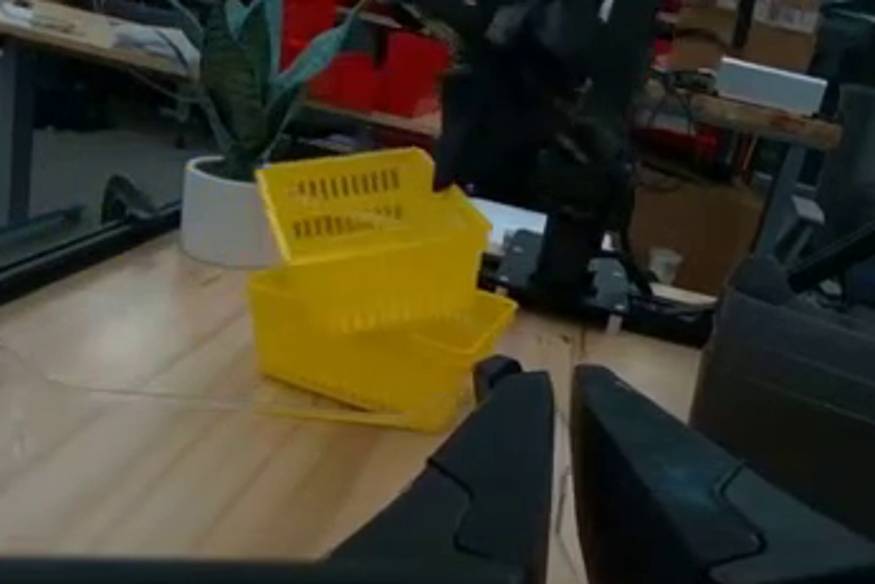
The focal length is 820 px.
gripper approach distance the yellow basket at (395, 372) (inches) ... 13.6
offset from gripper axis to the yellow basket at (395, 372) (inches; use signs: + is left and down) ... (+2.9, +6.8)
